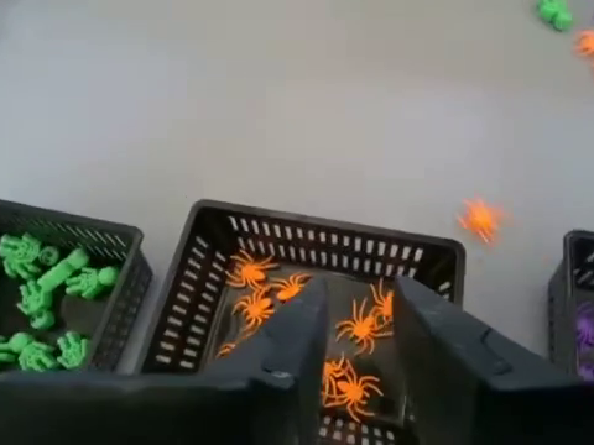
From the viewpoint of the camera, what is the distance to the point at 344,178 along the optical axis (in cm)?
29.4

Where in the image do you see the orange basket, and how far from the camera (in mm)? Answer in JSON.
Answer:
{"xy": [337, 287], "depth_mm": 257}

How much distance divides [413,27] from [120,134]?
26.6 cm

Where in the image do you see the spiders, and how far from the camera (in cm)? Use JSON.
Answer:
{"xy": [358, 326], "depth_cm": 24.5}

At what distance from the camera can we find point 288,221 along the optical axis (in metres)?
0.23

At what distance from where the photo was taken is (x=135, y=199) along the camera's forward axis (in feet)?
1.00

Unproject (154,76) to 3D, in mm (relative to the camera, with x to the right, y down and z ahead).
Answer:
(-125, -128, 354)

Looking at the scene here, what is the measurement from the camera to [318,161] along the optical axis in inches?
11.91

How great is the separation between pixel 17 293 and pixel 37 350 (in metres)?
0.06

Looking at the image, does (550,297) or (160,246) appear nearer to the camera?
(550,297)

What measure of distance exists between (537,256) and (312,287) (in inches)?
8.74

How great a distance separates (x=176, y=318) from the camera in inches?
8.81

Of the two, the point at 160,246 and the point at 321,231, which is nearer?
the point at 321,231

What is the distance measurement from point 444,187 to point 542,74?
134 millimetres

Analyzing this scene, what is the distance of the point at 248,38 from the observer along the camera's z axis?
361mm

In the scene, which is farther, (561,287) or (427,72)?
(427,72)

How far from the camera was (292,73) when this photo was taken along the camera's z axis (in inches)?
13.36

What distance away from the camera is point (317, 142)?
309mm

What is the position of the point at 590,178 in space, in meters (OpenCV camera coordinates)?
(0.208, -0.031, 0.274)
